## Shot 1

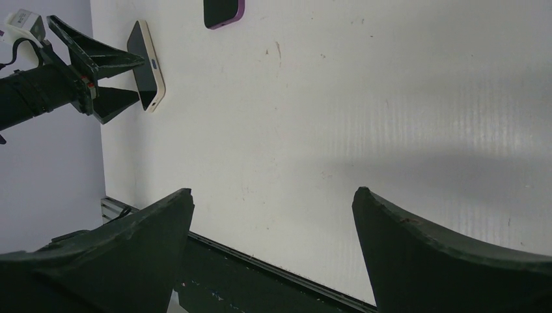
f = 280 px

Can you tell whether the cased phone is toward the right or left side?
Left.
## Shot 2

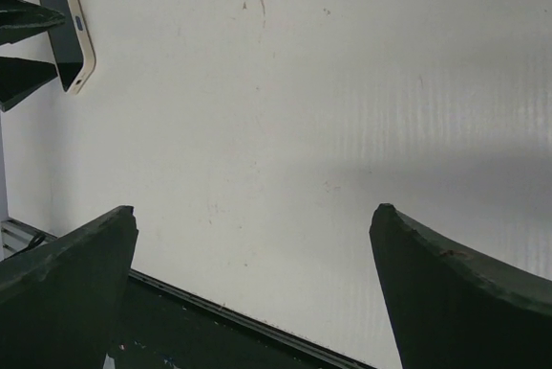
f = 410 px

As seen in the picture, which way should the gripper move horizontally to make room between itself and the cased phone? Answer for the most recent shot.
Right.
